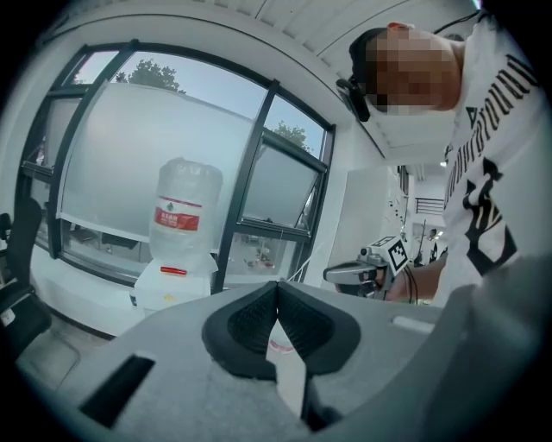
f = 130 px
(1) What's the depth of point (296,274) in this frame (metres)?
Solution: 1.476
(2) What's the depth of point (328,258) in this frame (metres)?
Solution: 1.219
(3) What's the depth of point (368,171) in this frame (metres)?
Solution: 1.032
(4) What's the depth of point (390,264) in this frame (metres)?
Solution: 0.203
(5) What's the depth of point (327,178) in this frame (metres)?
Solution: 1.431
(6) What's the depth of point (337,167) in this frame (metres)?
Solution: 1.350
